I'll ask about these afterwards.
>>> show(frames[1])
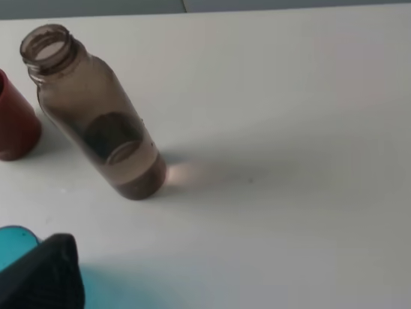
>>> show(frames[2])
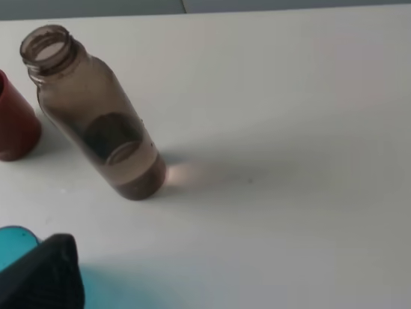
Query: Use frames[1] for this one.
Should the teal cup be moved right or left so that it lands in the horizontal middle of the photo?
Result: right
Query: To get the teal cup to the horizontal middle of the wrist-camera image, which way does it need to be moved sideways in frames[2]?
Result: right
